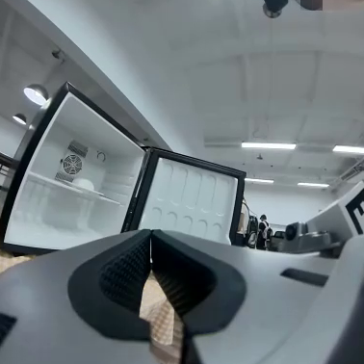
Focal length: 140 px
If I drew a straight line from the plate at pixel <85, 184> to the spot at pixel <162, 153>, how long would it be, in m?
Approximately 0.318 m.
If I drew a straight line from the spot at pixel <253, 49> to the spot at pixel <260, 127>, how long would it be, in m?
Approximately 1.867 m.
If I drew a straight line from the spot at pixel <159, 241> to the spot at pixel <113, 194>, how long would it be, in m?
Approximately 0.550 m.
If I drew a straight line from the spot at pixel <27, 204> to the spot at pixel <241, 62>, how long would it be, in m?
Approximately 2.946 m.
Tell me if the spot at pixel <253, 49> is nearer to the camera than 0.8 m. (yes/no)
No.
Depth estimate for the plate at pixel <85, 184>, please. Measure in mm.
Approximately 425 mm.
